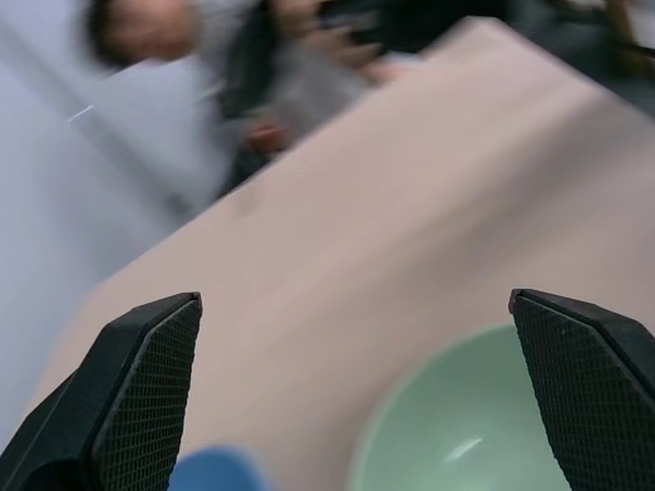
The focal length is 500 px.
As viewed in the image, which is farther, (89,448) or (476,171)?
(476,171)

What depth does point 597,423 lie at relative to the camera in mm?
74

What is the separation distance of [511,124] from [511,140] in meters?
0.023

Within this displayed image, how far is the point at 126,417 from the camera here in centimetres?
6.4

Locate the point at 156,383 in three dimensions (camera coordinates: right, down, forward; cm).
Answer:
(-2.6, 2.1, 7.4)

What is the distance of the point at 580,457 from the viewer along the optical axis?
7.9 cm

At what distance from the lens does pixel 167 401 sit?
0.079 metres

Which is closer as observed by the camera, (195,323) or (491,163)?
(195,323)

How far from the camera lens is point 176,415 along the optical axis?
0.277ft

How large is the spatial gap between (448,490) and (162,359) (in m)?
0.215

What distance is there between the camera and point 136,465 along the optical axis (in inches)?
2.61

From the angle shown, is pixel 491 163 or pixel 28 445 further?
pixel 491 163

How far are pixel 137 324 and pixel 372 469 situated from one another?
0.206 metres

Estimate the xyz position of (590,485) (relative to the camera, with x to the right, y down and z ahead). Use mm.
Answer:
(41, 37, 76)

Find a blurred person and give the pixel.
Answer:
(212, 37)

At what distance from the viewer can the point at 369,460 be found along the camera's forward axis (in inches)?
9.73

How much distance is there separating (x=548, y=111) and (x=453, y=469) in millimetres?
312

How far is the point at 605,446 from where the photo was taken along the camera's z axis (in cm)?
7.2
